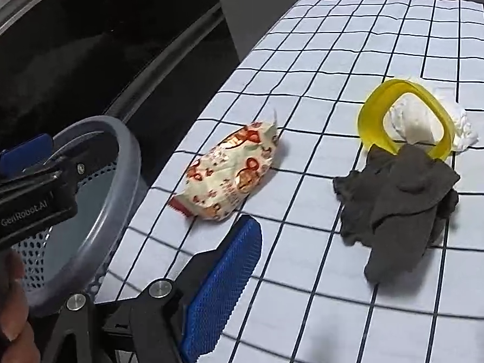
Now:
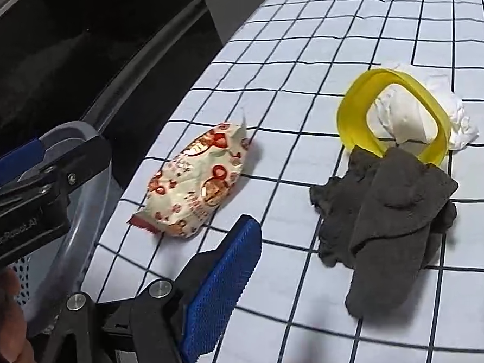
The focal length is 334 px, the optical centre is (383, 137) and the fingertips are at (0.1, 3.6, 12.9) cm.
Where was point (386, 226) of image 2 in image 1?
[401, 206]
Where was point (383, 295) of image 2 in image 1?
[396, 268]
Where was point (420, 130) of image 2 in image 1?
[428, 133]
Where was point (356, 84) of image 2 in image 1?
[375, 93]
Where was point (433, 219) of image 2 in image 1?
[439, 202]
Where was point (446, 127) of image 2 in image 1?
[451, 130]
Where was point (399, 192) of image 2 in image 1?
[412, 178]
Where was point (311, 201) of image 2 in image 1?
[334, 190]
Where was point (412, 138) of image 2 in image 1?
[422, 140]
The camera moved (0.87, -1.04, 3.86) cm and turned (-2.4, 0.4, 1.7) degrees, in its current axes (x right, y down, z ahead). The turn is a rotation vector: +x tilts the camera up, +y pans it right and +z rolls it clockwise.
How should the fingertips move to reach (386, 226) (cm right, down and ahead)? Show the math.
Match in image 1: (401, 206)
Lens distortion: small
With the camera's turn undone = (401, 206) rotated by (2.4, -0.4, -1.7) degrees = (400, 191)
Shift in y = 191 - 226 = -35 px
Pixels from centre = 191 - 137 = 54 px
Depth = (focal length × move down - pixels from centre × move ahead) / shift = (334 × (-1.04) - 54 × 3.86) / (-35) = (-347.36 - 208.44) / (-35) = -555.8 / (-35) = 15.9 cm
Right of the camera = (x - centre x) × depth / focal length = (386 - 383) × 15.9 / 334 = 0.1 cm
Down from the camera = (y - centre y) × depth / focal length = (226 - 137) × 15.9 / 334 = 4.2 cm
From the fingertips = (right, down, depth) - fingertips = (0.1, 4.2, 15.9) - (0.1, 3.6, 12.9) = (0.0, 0.6, 3.0) cm
Between the fingers? no
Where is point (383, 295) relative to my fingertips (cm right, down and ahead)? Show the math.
Match in image 1: (396, 268)
Lens distortion: too large to triangulate
Estimated depth ≈ 13.3 cm
Right of the camera ≈ 0.0 cm
Down from the camera ≈ 6.8 cm
From the fingertips = (right, down, depth) - fingertips = (0.0, 6.8, 13.3) - (0.1, 3.6, 12.9) = (-0.1, 3.2, 0.4) cm
Between the fingers? no
